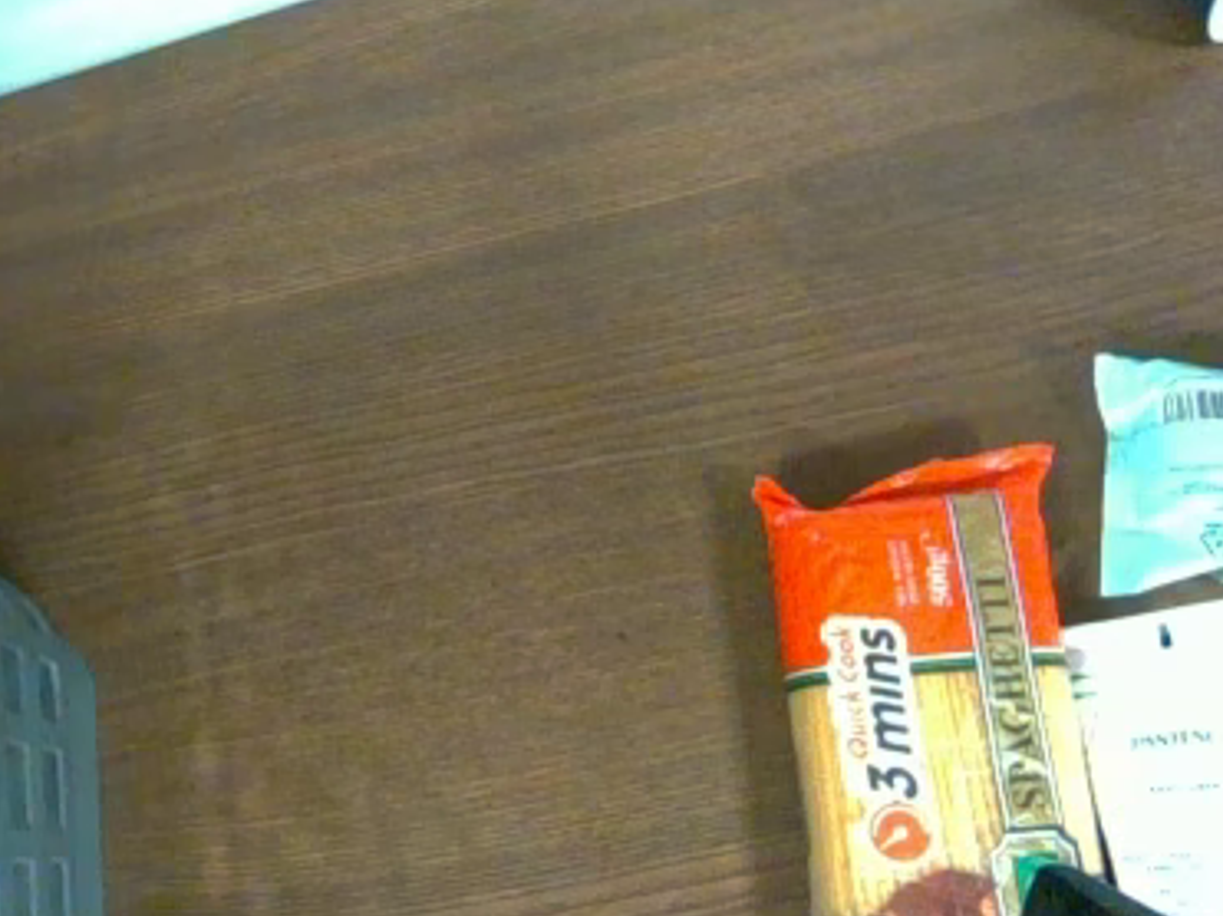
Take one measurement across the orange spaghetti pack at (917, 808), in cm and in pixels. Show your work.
Actual span ≈ 8.0 cm
Opposite edges: (808, 823), (1086, 787)
Span in pixels = √((1086 − 808)² + (823 − 787)²) = 280 px
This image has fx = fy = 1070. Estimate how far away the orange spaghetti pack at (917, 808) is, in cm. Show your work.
Depth = focal length × actual span ÷ span in pixels = 1070 × 8.0 ÷ 280 = 30.6 cm
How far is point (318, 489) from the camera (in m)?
0.419
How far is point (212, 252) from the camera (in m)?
0.458
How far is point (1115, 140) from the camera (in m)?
0.391
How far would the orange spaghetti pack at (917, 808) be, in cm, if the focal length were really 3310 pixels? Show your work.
Depth = focal length × actual span ÷ span in pixels = 3310 × 8.0 ÷ 280 = 94.6 cm
